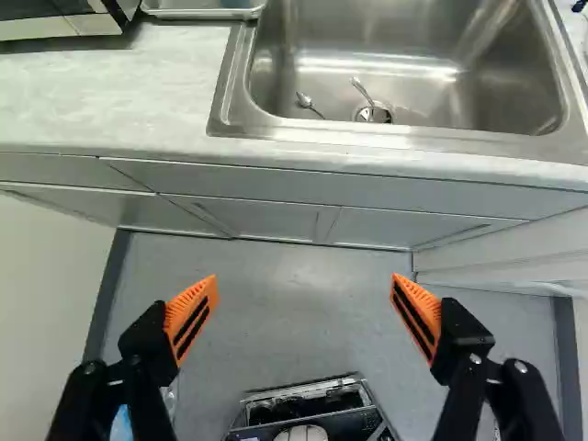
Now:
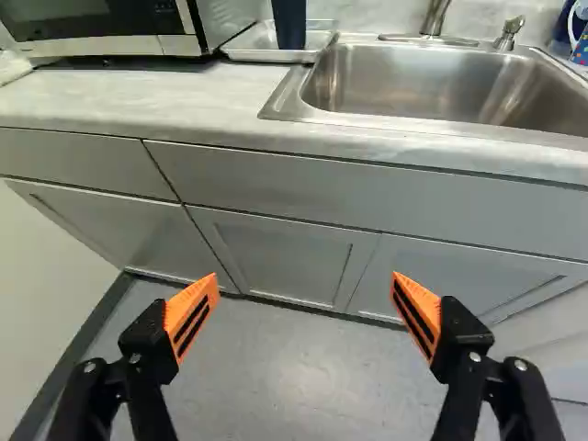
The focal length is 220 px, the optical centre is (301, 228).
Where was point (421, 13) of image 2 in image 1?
out of view
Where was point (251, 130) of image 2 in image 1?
[205, 151]
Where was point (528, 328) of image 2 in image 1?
[463, 251]
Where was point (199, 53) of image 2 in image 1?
[120, 32]
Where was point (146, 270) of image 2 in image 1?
[138, 227]
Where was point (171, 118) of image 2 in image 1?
[120, 138]
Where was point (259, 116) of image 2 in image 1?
[208, 133]
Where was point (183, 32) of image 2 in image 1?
[92, 11]
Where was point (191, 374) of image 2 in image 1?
hidden
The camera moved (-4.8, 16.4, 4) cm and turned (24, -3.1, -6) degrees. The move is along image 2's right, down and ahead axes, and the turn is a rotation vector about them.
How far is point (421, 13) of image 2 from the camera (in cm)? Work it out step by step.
Same point in image 1: out of view, so can't triangulate
Depth ≈ 58.1 cm
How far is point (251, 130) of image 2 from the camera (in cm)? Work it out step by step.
Same point in image 1: (205, 151)
Lens distortion: small
Corrected for the turn = (205, 151) rotated by (-24, 3.1, 6) degrees = (227, 238)
Disparity in y = 238 - 130 = 108 px
Pixels from centre = 238 - 228 = 10 px
Depth = (focal length * move down - pixels from centre * move ahead) / disparity = (220 * 16.4 - 10 * 4) / 108 = (3608 - 40) / 108 = 3568 / 108 = 33.0 cm
